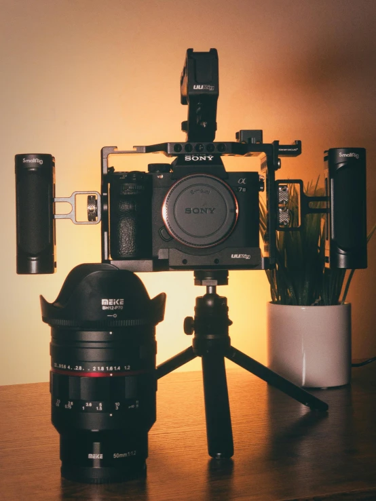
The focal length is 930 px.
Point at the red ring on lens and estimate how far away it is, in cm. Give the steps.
Position in the image: (96, 373)
Edge pixels: (51, 371), (145, 373)
Size in the image = √((145 - 51)² + (373 - 371)²) = 94 px
Real size ≈ 6.7 cm
Distance = focal length × real size / size in the image = 930 × 6.7 / 94 = 66.3 cm
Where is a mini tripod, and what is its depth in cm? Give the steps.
Position in the image: (214, 363)
Edge pixels: (195, 272), (233, 453)
Size in the image = √((233 - 195)² + (453 - 272)²) = 185 px
Real size ≈ 15.4 cm
Distance = focal length × real size / size in the image = 930 × 15.4 / 185 = 77.4 cm
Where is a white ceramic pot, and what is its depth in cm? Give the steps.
Position in the image: (310, 344)
Edge pixels: (267, 314), (350, 371)
Size in the image = √((350 - 267)² + (371 - 314)²) = 101 px
Real size ≈ 10.1 cm
Distance = focal length × real size / size in the image = 930 × 10.1 / 101 = 93.0 cm
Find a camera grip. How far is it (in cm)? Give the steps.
Position in the image: (35, 213)
Edge pixels: (34, 155), (36, 273)
Size in the image = √((36 - 34)² + (273 - 155)²) = 118 px
Real size ≈ 9.6 cm
Distance = focal length × real size / size in the image = 930 × 9.6 / 118 = 75.7 cm
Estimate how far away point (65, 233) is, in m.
1.05
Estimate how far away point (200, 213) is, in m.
0.74
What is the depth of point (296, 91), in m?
1.11
